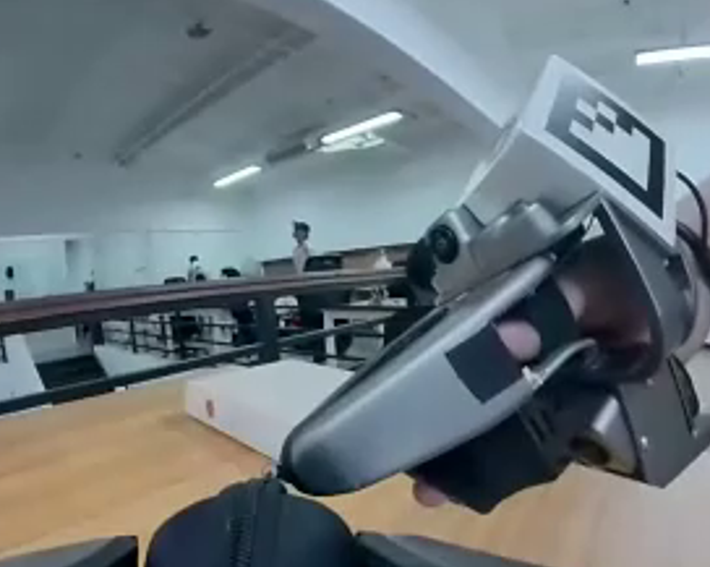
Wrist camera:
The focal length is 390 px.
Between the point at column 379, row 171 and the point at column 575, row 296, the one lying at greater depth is the point at column 379, row 171.
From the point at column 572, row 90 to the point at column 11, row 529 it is 52.5 cm.
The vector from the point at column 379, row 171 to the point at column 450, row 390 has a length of 590.2 cm.
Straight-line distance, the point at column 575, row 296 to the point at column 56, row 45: 402.2 cm.
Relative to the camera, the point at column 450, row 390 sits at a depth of 11.6 cm.
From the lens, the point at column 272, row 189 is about 627.7 cm away.
